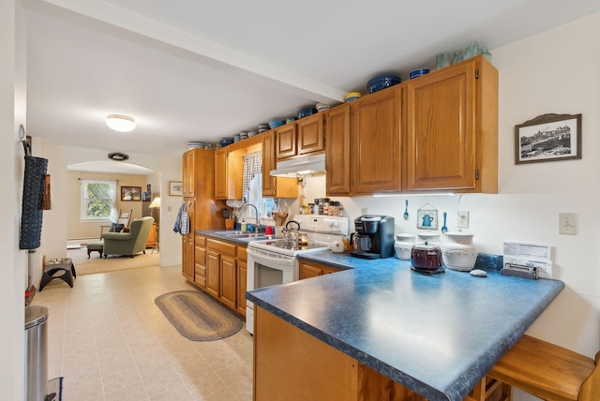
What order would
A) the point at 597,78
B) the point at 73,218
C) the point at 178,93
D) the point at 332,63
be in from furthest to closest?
the point at 73,218 → the point at 178,93 → the point at 332,63 → the point at 597,78

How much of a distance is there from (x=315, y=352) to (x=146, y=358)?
207 centimetres

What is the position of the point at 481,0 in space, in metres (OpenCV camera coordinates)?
(0.88, -0.98, 1.37)

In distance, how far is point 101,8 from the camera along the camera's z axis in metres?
1.41

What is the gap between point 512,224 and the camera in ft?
5.66

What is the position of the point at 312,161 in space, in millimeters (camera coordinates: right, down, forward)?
(117, -361, 2607)

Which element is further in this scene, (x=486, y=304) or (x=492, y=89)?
(x=492, y=89)

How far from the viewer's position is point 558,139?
1555 millimetres

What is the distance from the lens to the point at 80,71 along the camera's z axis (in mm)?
2158

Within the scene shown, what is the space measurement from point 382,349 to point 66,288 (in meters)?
5.21

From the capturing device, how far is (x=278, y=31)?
1.64 metres

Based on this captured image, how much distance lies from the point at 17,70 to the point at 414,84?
2.15 m

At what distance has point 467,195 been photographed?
192cm

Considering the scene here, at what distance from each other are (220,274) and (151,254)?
454 cm

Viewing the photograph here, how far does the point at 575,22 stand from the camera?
151 cm

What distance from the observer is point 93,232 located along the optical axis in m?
8.95

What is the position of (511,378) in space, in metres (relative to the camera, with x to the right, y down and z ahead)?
(0.84, 0.71, 1.11)

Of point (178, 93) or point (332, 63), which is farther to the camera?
point (178, 93)

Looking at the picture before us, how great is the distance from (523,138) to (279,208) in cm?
250

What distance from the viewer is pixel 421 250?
1.73 m

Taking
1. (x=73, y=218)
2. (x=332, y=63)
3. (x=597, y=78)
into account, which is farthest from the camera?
(x=73, y=218)

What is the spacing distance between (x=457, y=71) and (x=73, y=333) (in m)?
4.00

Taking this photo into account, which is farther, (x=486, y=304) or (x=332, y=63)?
(x=332, y=63)
